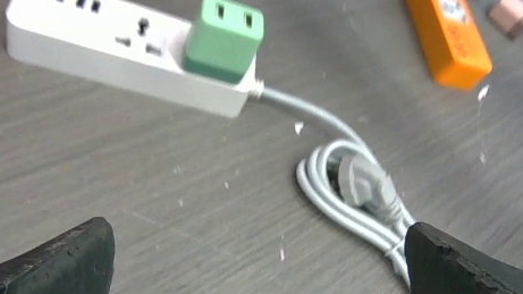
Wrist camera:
[request] Would the gripper, opening to 90 millimetres, be too small for the plug at pixel (x=225, y=39)?
Options: Yes | No
[reply] No
[request] which way does the plug at pixel (x=225, y=39) need to move to get to the white power strip at pixel (x=81, y=33)? left or right?
Options: left | right
[reply] left
